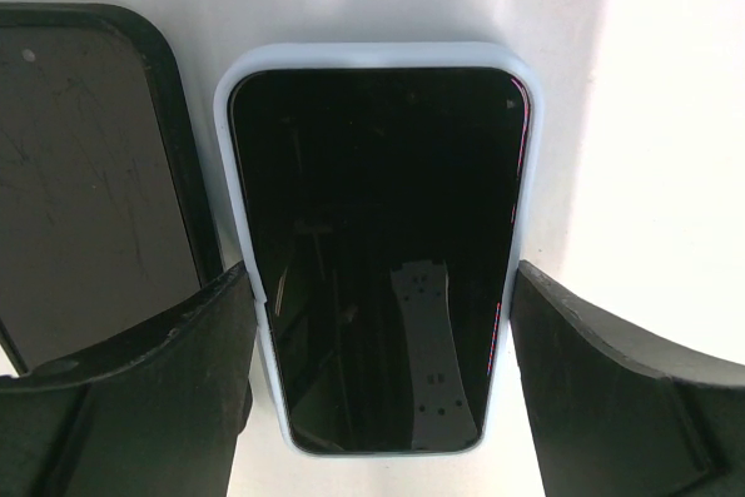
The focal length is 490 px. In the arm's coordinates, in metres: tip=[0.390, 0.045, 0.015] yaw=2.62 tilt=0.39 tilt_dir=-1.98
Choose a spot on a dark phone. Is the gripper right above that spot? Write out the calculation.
Dark phone: pixel (79, 184)
Going straight down, the gripper lands at: (390, 258)
Error right in the picture ≈ -0.081 m
Error up in the picture ≈ 0.029 m
Picture right, in the arm's axes = (cos(yaw), sin(yaw)) = (cos(2.62), sin(2.62)) = (-0.867, 0.498)
Picture up, in the arm's axes = (-sin(yaw), cos(yaw)) = (-0.498, -0.867)
Move = error right × picture right + error up × picture up = -0.081 × (-0.867, 0.498) + 0.029 × (-0.498, -0.867) = (0.056, -0.065) m
New position = tip + move = (0.390, 0.045) + (0.056, -0.065) = (0.446, -0.020) m
Distance to move = √(0.056² + (-0.065)²) = 0.086 m
Lined up (within 0.02 m)? 0.086 ≥ 0.02, so no
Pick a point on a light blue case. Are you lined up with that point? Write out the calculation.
Light blue case: pixel (380, 55)
Going straight down, the gripper lands at: (390, 258)
Error right in the picture ≈ -0.001 m
Error up in the picture ≈ 0.064 m
Picture right, in the arm's axes = (cos(yaw), sin(yaw)) = (cos(2.62), sin(2.62)) = (-0.867, 0.498)
Picture up, in the arm's axes = (-sin(yaw), cos(yaw)) = (-0.498, -0.867)
Move = error right × picture right + error up × picture up = -0.001 × (-0.867, 0.498) + 0.064 × (-0.498, -0.867) = (-0.031, -0.056) m
New position = tip + move = (0.390, 0.045) + (-0.031, -0.056) = (0.359, -0.011) m
Distance to move = √((-0.031)² + (-0.056)²) = 0.064 m
Lined up (within 0.02 m)? 0.064 ≥ 0.02, so no
